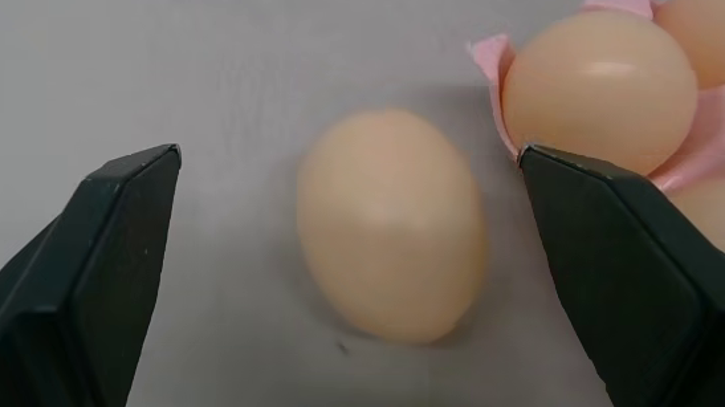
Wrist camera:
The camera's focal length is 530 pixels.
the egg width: 3.5 centimetres
